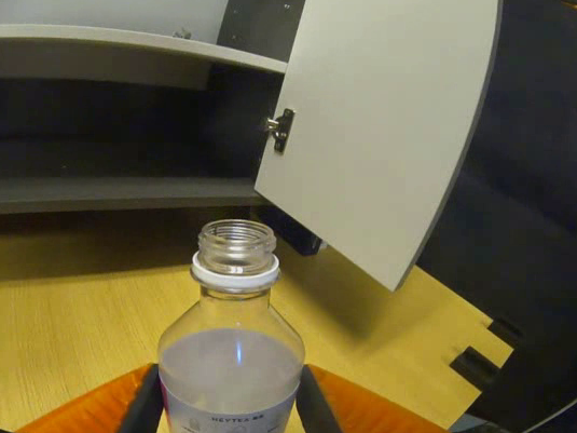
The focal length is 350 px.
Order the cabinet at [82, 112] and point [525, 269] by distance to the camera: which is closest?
the cabinet at [82, 112]
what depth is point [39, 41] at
21.3 cm
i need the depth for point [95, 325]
27.7 cm
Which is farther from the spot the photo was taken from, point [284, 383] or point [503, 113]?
point [503, 113]
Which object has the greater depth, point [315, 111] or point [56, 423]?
point [315, 111]
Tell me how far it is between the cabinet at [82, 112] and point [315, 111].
36.9 cm
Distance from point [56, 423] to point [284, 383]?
8.1 cm
